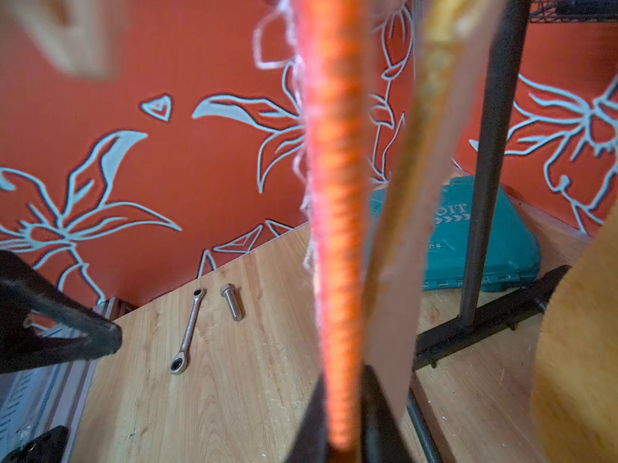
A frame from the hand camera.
> How far ahead of the fingertips is the small wrench at 179,360, measured along the gripper's pointing direction? Reply in plain English.
It's 19.2 cm.
> what sideways move puts the gripper in line with the small wrench at 179,360? Reply in plain English.
23.6 cm to the left.
